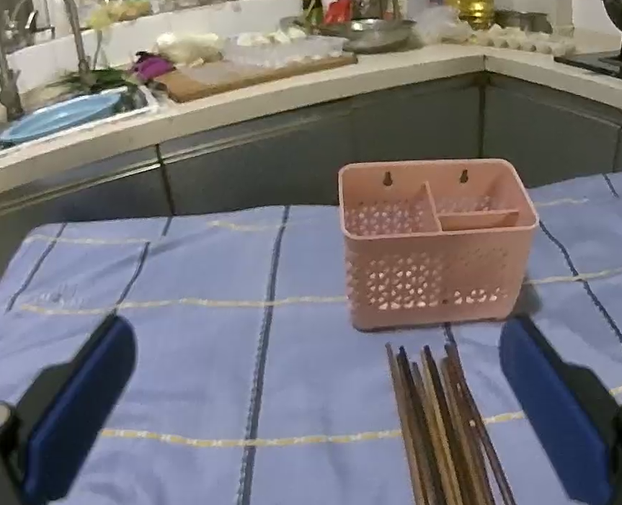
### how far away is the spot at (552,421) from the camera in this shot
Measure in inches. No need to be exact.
approx. 3 in

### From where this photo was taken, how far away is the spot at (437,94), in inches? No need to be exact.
approx. 35 in

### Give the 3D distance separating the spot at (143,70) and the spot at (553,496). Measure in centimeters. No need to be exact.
approx. 102 cm

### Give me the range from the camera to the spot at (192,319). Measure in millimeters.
approx. 418 mm

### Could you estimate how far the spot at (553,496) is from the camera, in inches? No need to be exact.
approx. 10 in

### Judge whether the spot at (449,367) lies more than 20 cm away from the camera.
yes

